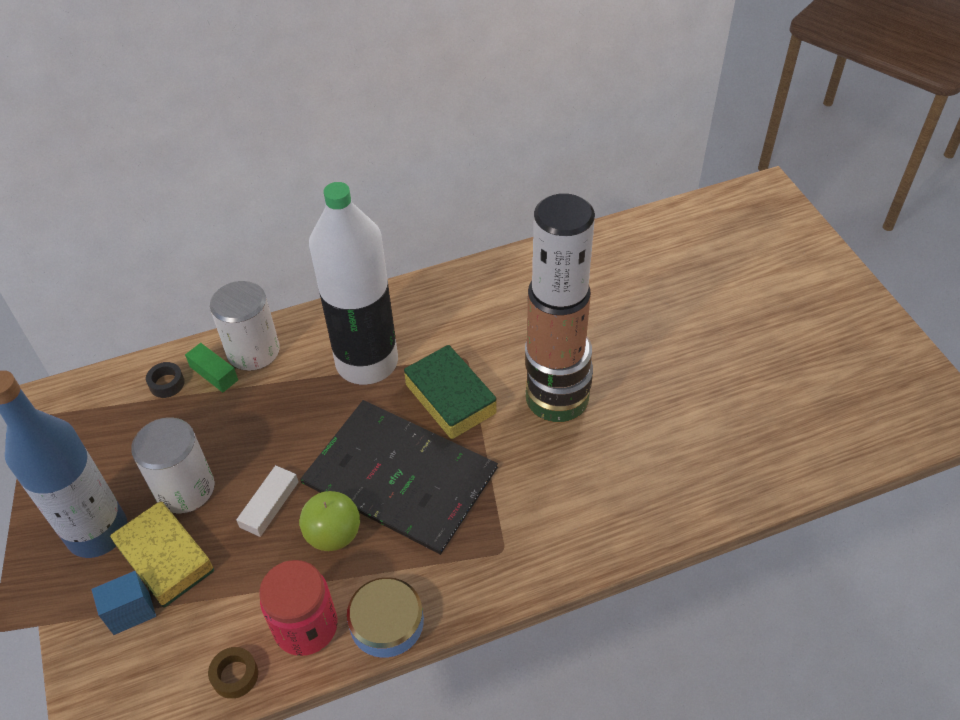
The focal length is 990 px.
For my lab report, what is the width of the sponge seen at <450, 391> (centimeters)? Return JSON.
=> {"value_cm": 7.9}
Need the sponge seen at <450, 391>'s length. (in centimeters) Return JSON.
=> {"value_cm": 11.9}
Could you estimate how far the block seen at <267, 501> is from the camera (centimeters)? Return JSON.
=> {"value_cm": 122.1}
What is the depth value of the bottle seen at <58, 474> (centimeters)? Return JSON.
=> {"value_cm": 106.9}
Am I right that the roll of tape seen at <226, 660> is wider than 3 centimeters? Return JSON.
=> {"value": true}
